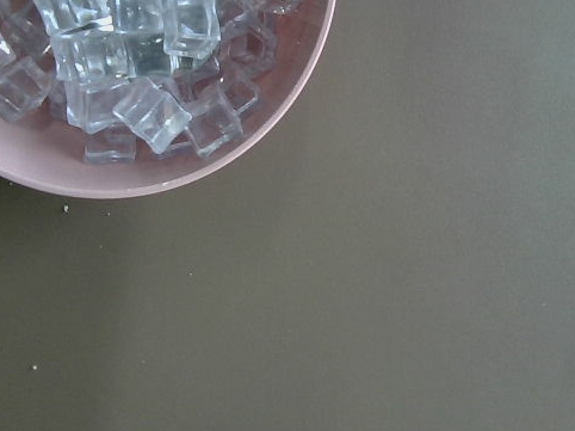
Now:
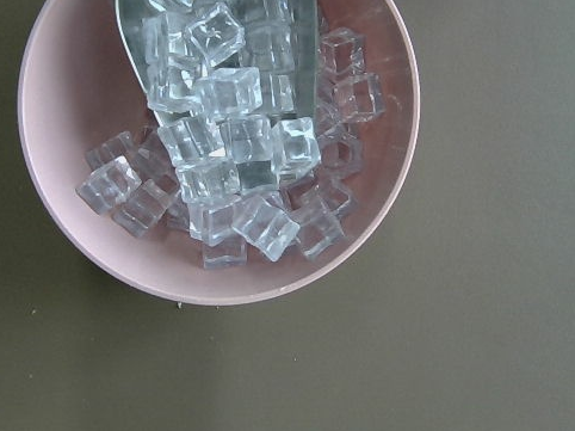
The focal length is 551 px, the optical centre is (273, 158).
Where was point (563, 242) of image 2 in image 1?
[480, 169]
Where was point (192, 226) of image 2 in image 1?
[69, 110]
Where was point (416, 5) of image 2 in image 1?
out of view
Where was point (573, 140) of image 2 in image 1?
[503, 62]
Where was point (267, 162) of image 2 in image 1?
[160, 40]
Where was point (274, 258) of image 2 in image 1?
[160, 151]
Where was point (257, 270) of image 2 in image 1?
[144, 167]
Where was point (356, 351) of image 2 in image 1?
[256, 268]
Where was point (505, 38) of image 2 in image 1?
out of view
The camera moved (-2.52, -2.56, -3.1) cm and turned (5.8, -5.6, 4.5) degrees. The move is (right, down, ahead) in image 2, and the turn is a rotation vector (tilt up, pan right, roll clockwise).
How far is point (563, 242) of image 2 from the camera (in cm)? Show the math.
Same point in image 1: (480, 169)
Lens distortion: small
With the camera's turn undone = (480, 169) rotated by (-5.8, 5.6, -4.5) degrees = (548, 207)
Shift in y = 207 - 242 = -35 px
Pixels from centre = 207 - 158 = 49 px
Depth = (focal length * move down - pixels from centre * move ahead) / shift = (551 * (-2.56) - 49 * (-3.1)) / (-35) = (-1410.56 - (-151.9)) / (-35) = -1258.66 / (-35) = 36.0 cm
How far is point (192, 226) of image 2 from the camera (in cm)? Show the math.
Same point in image 1: (69, 110)
Lens distortion: small
With the camera's turn undone = (69, 110) rotated by (-5.8, 5.6, -4.5) degrees = (128, 180)
Shift in x = 128 - 192 = -64 px
Pixels from centre = 128 - 273 = -145 px
Depth = (focal length * move right - pixels from centre * move ahead) / shift = (551 * (-2.52) - (-145) * (-3.1)) / (-64) = (-1388.52 - 449.5) / (-64) = -1838.02 / (-64) = 28.7 cm
